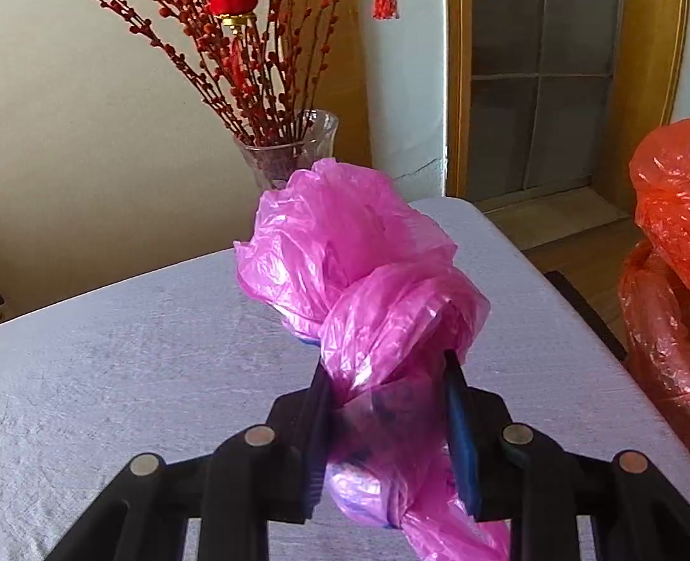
1. Please estimate how far pixel (97, 180) lies from pixel (297, 263).
[A] 208 millimeters
[B] 529 millimeters
[C] 843 millimeters
[D] 332 millimeters
[C] 843 millimeters
2. Please estimate how far pixel (94, 262) lies from pixel (565, 100).
[A] 3460 millimeters
[B] 1665 millimeters
[B] 1665 millimeters
3. Please estimate how far pixel (277, 163) lies from pixel (433, 179).
[A] 606 millimeters
[B] 1262 millimeters
[A] 606 millimeters
4. For this image, determine the depth of pixel (187, 507).
[A] 137 millimeters
[B] 284 millimeters
[C] 32 millimeters
[D] 66 millimeters
[D] 66 millimeters
